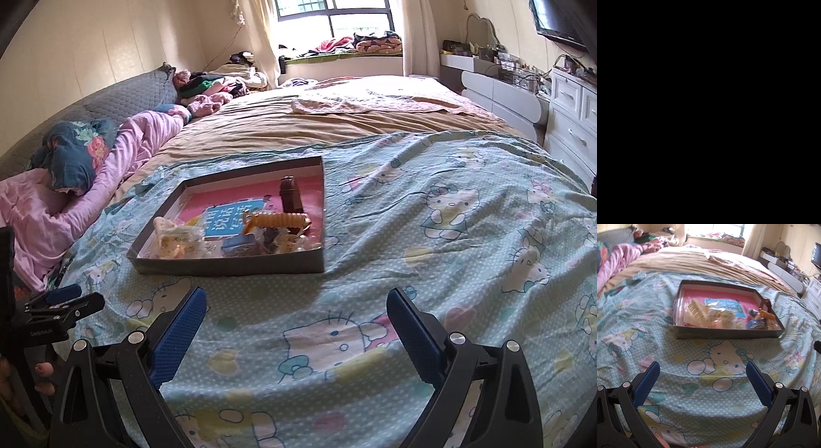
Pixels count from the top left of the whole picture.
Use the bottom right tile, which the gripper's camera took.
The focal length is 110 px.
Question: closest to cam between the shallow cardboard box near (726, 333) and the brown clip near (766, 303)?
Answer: The shallow cardboard box

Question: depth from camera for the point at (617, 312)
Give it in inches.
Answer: 9.0 inches

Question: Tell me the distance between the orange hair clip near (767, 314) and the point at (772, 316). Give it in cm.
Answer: 2.4 centimetres

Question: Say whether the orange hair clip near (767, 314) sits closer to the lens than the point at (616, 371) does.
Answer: No

